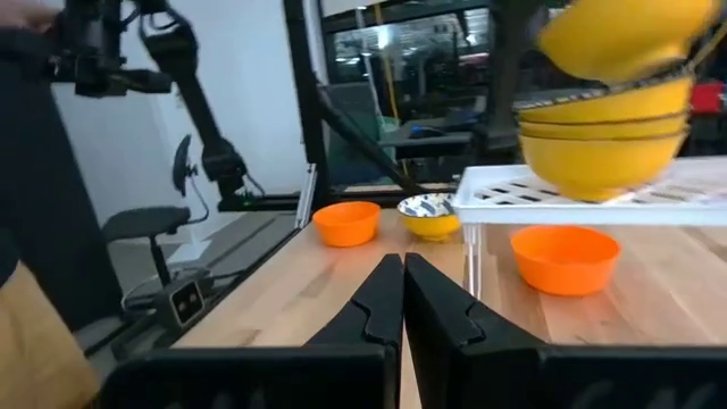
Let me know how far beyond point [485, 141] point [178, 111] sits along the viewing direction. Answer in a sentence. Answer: Point [178, 111] is farther by 1.77 meters.
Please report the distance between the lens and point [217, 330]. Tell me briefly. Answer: 0.44 meters or so.
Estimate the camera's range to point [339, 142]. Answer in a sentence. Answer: It's 0.87 meters away.
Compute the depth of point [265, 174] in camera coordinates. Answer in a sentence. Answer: I'd estimate 3.24 meters.
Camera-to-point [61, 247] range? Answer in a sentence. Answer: The depth is 1.74 meters.
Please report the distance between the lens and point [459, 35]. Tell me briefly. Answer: Depth: 3.31 meters.
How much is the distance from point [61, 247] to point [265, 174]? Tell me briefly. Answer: Approximately 1.67 meters.
